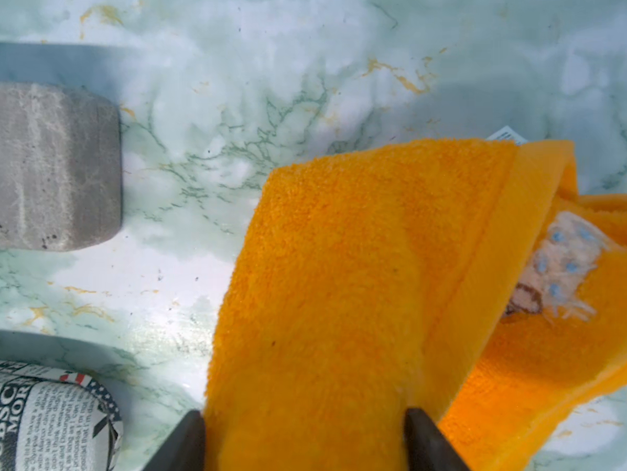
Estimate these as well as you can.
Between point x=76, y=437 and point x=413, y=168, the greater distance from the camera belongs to point x=76, y=437.
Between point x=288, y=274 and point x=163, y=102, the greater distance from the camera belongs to point x=163, y=102.
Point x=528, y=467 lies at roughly 18 centimetres from the camera.
